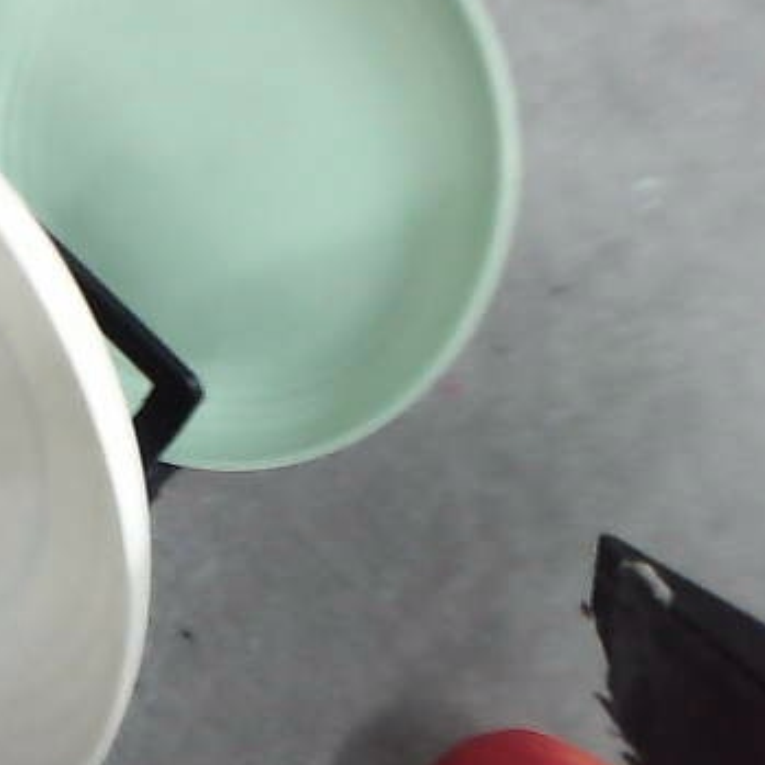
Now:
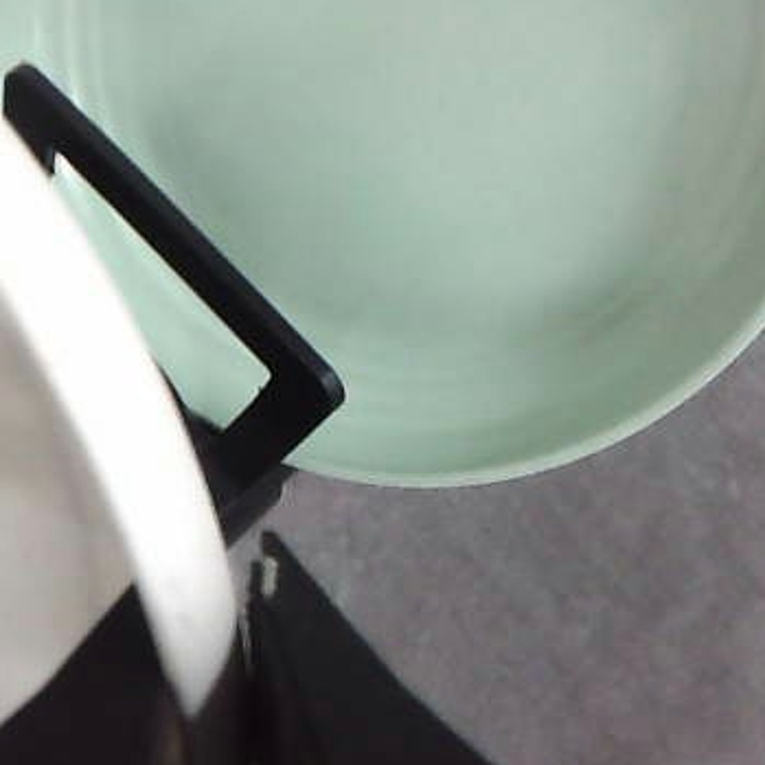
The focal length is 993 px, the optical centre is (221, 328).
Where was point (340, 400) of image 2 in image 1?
[201, 397]
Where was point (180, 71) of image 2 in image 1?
[81, 175]
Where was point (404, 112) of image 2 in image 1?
[242, 203]
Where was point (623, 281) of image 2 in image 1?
[390, 312]
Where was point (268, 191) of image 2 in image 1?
[147, 261]
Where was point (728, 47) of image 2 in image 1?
[441, 156]
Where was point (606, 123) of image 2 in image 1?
[373, 207]
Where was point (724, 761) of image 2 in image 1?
[498, 688]
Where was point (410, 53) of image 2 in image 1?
[245, 162]
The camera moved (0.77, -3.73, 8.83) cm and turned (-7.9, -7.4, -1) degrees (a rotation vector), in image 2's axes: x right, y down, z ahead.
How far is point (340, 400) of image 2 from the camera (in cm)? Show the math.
Same point in image 1: (201, 397)
Lens distortion: small
Without the rotation = (201, 397) rotated by (7.9, 7.4, 1) degrees = (330, 260)
Parallax in y = 260 − 400 = -140 px
Pixels from centre = 260 − 328 = -68 px
Depth = (focal length × move down − pixels from centre × move ahead) ÷ parallax = (993 × (-3.73) − (-68) × 8.83) ÷ (-140) = (-3703.89 − (-600.44)) ÷ (-140) = -3103.45 ÷ (-140) = 22.2 cm
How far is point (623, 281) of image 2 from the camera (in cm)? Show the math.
Same point in image 1: (390, 312)
Lens distortion: small
Without the rotation = (390, 312) rotated by (7.9, 7.4, 1) degrees = (530, 175)
Parallax in y = 175 − 281 = -106 px
Pixels from centre = 175 − 328 = -153 px
Depth = (focal length × move down − pixels from centre × move ahead) ÷ parallax = (993 × (-3.73) − (-153) × 8.83) ÷ (-106) = (-3703.89 − (-1350.99)) ÷ (-106) = -2352.9 ÷ (-106) = 22.2 cm
